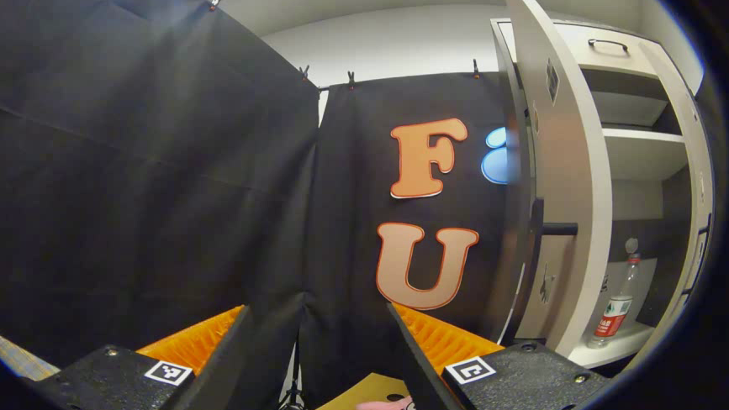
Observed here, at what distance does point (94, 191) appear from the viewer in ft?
1.01

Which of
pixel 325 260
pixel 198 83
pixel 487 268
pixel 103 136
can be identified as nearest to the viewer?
pixel 103 136

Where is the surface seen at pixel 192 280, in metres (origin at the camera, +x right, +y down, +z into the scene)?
(-0.396, 0.219, 0.526)

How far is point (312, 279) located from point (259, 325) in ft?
0.89

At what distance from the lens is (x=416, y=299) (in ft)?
2.65

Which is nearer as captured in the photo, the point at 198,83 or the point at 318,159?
the point at 198,83

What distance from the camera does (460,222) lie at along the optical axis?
0.81 metres

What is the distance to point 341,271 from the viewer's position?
91.0cm

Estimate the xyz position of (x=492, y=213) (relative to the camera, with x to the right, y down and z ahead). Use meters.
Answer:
(0.405, 0.040, 0.783)

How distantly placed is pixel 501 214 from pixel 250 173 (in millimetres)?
775

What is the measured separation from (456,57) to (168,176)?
1415 mm

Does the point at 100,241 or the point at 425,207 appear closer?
the point at 100,241

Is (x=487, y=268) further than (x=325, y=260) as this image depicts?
No

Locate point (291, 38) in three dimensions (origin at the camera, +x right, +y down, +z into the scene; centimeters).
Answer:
(-51.2, -145.1, 163.4)

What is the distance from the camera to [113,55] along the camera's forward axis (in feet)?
0.93

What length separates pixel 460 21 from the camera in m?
1.20

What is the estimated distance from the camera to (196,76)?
505 millimetres

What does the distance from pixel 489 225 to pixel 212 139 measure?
84.4 cm

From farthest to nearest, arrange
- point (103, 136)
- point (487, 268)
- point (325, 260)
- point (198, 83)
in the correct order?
point (325, 260) > point (487, 268) > point (198, 83) > point (103, 136)

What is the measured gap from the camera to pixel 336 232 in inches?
36.45

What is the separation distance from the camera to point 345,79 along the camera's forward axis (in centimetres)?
108.5

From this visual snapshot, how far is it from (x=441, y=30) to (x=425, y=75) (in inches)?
25.98

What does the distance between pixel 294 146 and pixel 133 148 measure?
0.58 m
